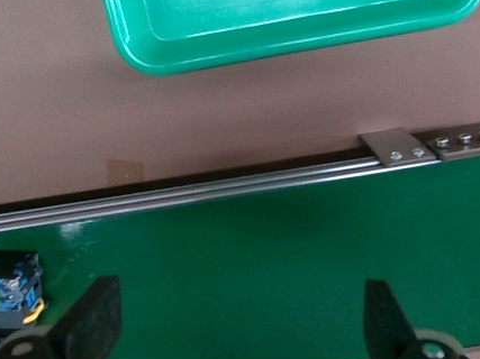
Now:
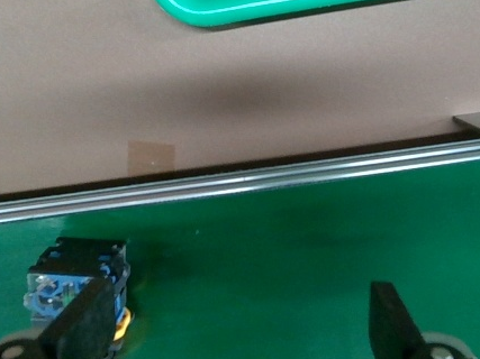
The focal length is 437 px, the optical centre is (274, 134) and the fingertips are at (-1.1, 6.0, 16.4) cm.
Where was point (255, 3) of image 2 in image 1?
[199, 59]
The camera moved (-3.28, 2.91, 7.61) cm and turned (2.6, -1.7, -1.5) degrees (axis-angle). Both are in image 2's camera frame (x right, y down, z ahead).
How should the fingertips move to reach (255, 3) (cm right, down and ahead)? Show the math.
Match in image 1: (199, 59)
Lens distortion: small
Without the rotation = (199, 59) rotated by (-2.6, 1.7, 1.5) degrees = (214, 78)
Parallax in y = 78 - 3 = 75 px
Pixels from centre = 78 - 134 = -56 px
Depth = (focal length * move down - pixels from centre * move ahead) / parallax = (437 * 2.91 - (-56) * 7.61) / 75 = (1271.67 - (-426.16)) / 75 = 1697.83 / 75 = 22.6 cm
Right of the camera = (x - centre x) * depth / focal length = (255 - 274) * 22.6 / 437 = -1.0 cm
Down from the camera = (y - centre y) * depth / focal length = (3 - 134) * 22.6 / 437 = -6.8 cm
From the fingertips = (right, down, depth) - fingertips = (-1.0, -6.8, 22.6) - (-1.1, 6.0, 16.4) = (0.1, -12.8, 6.2) cm
Is that point where the fingertips would close? no
